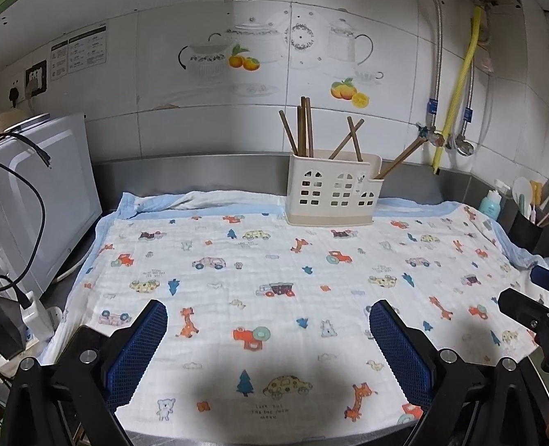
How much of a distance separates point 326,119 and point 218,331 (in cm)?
48.9

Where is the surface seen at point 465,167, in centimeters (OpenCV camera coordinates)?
(63.3, -19.0, 64.7)

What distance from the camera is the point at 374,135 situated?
57.1 centimetres

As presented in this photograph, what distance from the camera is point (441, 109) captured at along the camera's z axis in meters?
0.540

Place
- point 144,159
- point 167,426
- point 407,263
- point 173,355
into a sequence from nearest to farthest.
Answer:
point 167,426 → point 173,355 → point 407,263 → point 144,159

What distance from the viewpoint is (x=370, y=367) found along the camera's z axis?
246 mm

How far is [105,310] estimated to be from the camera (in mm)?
281

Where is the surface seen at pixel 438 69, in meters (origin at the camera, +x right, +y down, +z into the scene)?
(0.413, -0.390, 0.445)

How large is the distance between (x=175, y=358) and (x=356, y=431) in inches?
8.40

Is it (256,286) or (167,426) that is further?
(256,286)

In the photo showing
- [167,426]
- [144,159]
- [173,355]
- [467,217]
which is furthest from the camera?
[467,217]

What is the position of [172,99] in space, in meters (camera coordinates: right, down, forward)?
(-0.217, -0.268, 0.465)

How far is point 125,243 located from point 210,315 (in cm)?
23.7

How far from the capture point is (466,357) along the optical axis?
0.779 feet

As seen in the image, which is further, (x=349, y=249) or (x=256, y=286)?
(x=349, y=249)

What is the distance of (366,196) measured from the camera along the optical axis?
19.34 inches

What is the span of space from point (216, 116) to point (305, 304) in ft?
1.375

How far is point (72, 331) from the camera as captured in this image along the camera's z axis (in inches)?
8.83

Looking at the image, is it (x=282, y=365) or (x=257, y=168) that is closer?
(x=282, y=365)

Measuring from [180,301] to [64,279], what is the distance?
9.34 inches

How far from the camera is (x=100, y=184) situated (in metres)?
0.503

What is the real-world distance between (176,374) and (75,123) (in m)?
0.471

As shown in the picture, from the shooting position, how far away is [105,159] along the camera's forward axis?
1.635ft
